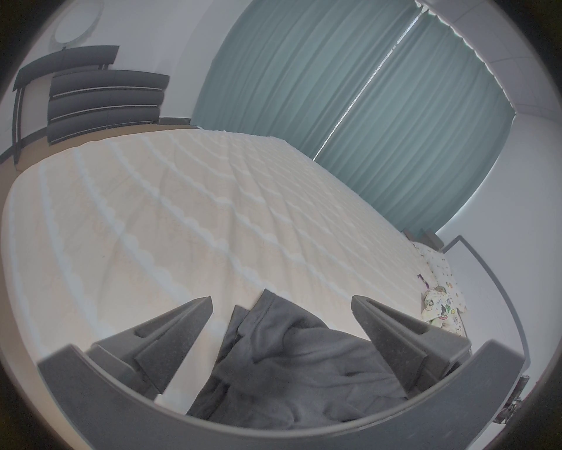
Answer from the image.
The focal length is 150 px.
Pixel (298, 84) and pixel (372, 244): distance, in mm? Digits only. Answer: 1628
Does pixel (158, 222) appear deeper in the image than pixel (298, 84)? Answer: no
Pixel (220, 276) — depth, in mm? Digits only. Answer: 162
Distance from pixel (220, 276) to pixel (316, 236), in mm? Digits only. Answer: 229
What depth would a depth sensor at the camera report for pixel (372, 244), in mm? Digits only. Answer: 501
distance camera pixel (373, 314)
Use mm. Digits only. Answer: 67
